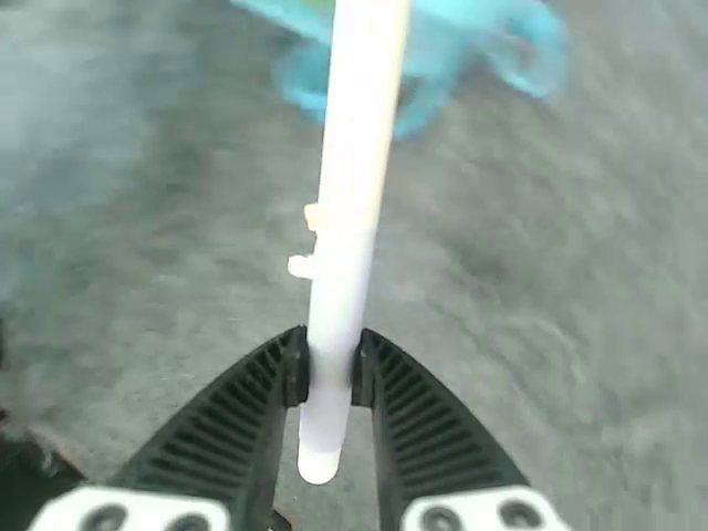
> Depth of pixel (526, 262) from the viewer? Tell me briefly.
Maybe 0.223 metres.
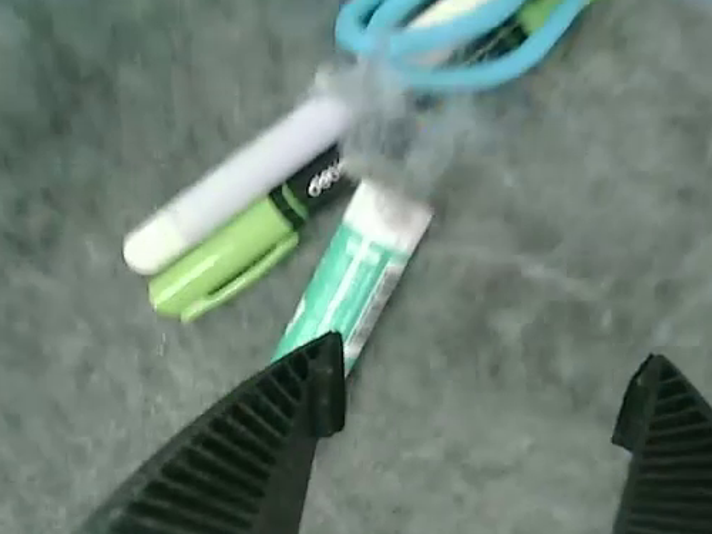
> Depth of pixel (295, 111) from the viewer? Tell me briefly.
Maybe 0.159 metres.
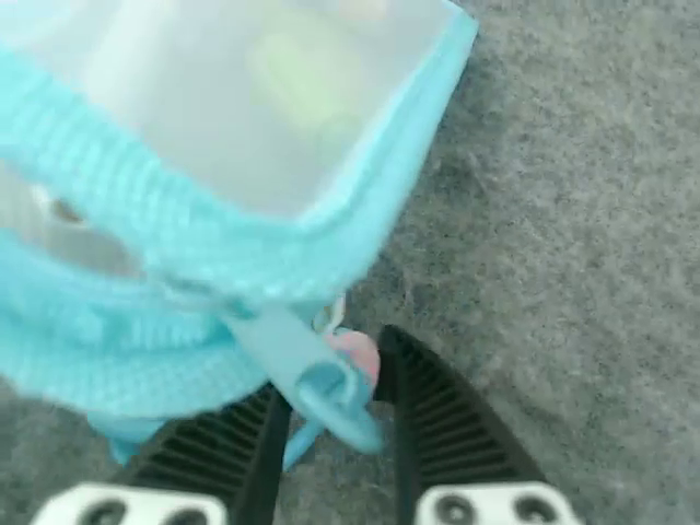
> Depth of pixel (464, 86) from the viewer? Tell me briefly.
Maybe 0.203 metres.
